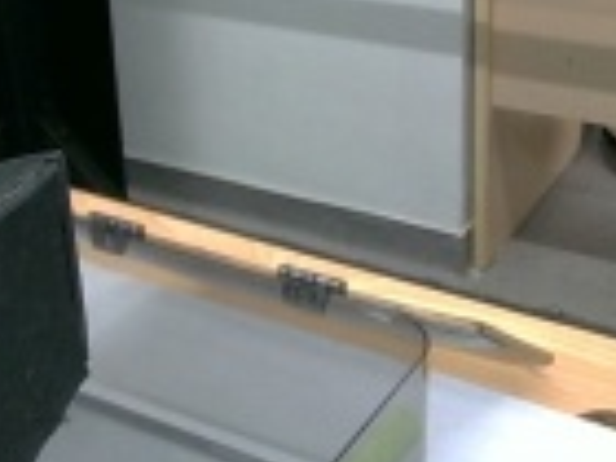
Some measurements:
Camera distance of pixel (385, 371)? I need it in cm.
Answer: I'd say 37 cm.
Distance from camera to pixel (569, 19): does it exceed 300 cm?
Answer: no
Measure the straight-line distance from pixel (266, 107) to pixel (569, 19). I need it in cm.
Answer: That's roughly 62 cm.
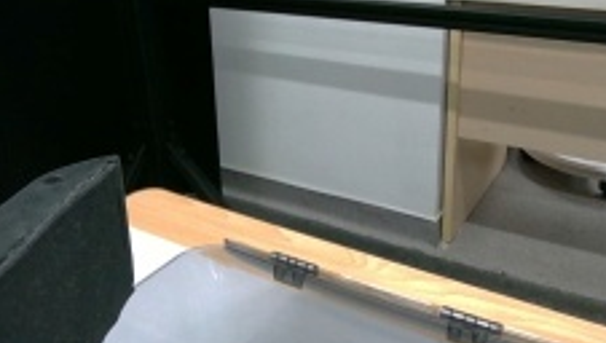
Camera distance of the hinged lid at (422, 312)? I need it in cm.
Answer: I'd say 29 cm.
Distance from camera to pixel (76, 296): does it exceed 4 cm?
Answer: yes
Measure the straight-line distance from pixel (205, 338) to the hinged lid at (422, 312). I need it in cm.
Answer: That's roughly 16 cm.
